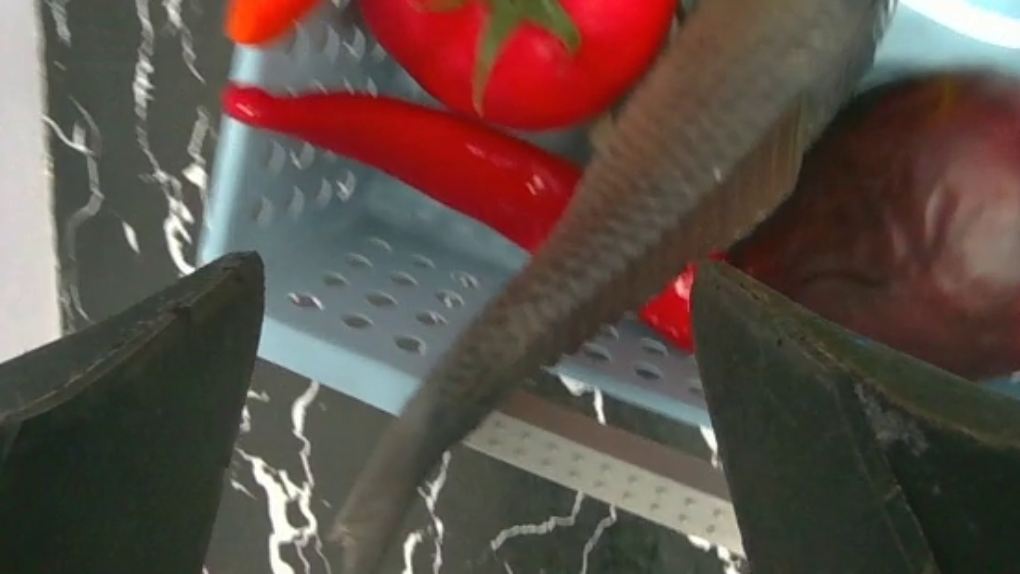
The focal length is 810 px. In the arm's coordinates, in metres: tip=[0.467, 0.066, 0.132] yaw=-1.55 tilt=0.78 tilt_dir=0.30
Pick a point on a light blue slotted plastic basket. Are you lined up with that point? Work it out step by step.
Light blue slotted plastic basket: at (363, 283)
Spot straight below the gripper: (527, 225)
Offset right in the picture ≈ -0.048 m
Offset up in the picture ≈ -0.021 m
Picture right, in the arm's axes = (cos(yaw), sin(yaw)) = (cos(-1.55), sin(-1.55)) = (0.021, -1.000)
Picture up, in the arm's axes = (-sin(yaw), cos(yaw)) = (1.000, 0.021)
Move = offset right × picture right + offset up × picture up = -0.048 × (0.021, -1.000) + (-0.021) × (1.000, 0.021) = (-0.022, 0.048) m
New position = tip + move = (0.467, 0.066) + (-0.022, 0.048) = (0.445, 0.114) m
Length of the move = √((-0.022)² + 0.048²) = 0.053 m
Lined up (within 0.02 m)? 0.053 ≥ 0.02, so no
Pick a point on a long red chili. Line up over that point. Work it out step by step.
Long red chili: at (400, 143)
Spot straight below the gripper: (527, 225)
Offset right in the picture ≈ -0.032 m
Offset up in the picture ≈ 0.019 m
Picture right, in the arm's axes = (cos(yaw), sin(yaw)) = (cos(-1.55), sin(-1.55)) = (0.021, -1.000)
Picture up, in the arm's axes = (-sin(yaw), cos(yaw)) = (1.000, 0.021)
Move = offset right × picture right + offset up × picture up = -0.032 × (0.021, -1.000) + 0.019 × (1.000, 0.021) = (0.018, 0.032) m
New position = tip + move = (0.467, 0.066) + (0.018, 0.032) = (0.485, 0.098) m
Length of the move = √(0.018² + 0.032²) = 0.037 m
Already lined up (within 0.02 m)? 0.037 ≥ 0.02, so no
